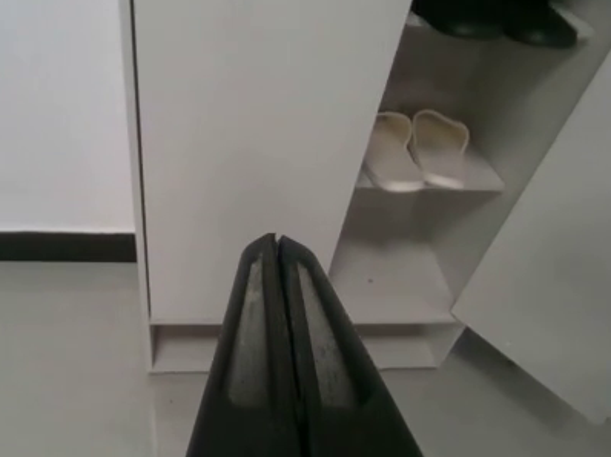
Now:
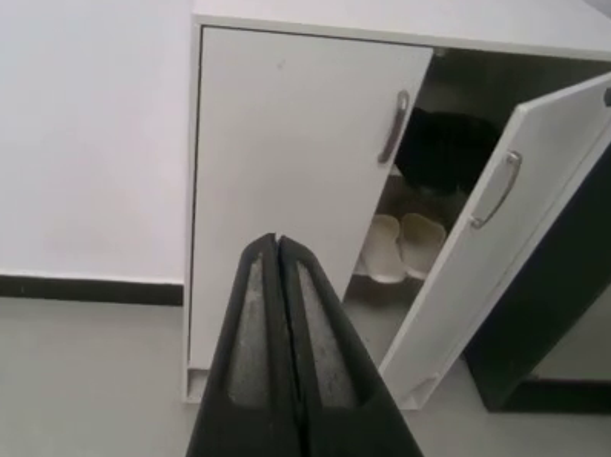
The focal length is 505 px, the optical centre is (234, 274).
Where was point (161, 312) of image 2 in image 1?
[115, 270]
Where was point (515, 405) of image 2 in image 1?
hidden
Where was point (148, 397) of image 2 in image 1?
[100, 371]
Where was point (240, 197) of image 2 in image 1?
[193, 32]
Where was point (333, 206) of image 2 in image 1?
[331, 50]
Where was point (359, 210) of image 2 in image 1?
[368, 59]
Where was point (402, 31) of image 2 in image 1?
out of view
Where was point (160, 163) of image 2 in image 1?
[97, 60]
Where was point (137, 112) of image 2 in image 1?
out of view
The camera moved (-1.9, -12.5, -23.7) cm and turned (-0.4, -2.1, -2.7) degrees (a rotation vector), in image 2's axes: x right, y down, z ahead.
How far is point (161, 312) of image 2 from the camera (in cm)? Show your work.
Match in image 1: (115, 270)
Lens distortion: small
Corrected for the turn = (115, 270) rotated by (0.4, 2.1, 2.7) degrees = (135, 261)
Shift in y = 261 − 312 = -51 px
Pixels from centre = 261 − 274 = -13 px
Depth = (focal length × move down − pixels from centre × move ahead) ÷ shift = (505 × (-12.5) − (-13) × (-23.7)) ÷ (-51) = (-6312.5 − 308.1) ÷ (-51) = -6620.6 ÷ (-51) = 129.8 cm
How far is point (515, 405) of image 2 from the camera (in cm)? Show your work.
Match in image 1: hidden, so can't triangulate
Estimated depth ≈ 122.1 cm
